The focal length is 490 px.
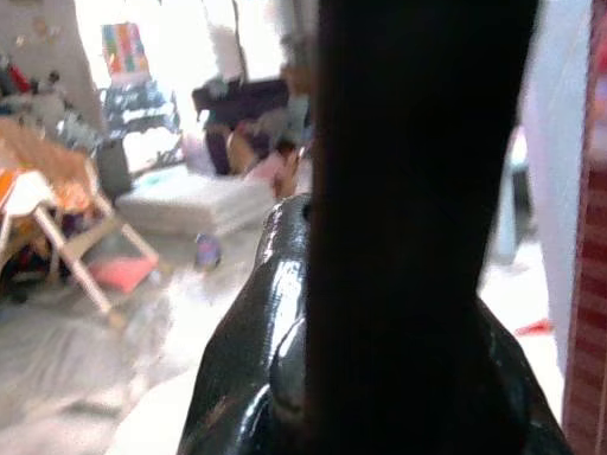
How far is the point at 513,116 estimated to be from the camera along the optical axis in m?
0.06

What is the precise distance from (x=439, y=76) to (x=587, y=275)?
2.245 ft

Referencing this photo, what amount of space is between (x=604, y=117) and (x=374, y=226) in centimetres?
61.9

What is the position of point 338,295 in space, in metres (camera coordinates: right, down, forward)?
(0.005, 0.009, 0.065)

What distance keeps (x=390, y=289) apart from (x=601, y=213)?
25.22 inches

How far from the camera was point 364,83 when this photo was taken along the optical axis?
0.195ft

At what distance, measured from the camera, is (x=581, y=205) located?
617 mm

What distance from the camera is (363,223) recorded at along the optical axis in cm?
6.4

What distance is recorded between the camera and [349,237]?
6.4 cm

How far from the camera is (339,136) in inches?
2.46

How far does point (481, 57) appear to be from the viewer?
0.199ft

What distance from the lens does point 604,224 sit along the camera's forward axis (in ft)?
1.95

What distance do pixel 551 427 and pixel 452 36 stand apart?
0.05 meters

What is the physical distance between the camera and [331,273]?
0.213ft

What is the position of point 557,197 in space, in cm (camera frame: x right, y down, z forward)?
(45.5, -5.4, 85.4)

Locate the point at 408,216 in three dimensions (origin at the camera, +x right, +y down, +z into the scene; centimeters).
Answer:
(1.4, -0.2, 6.4)
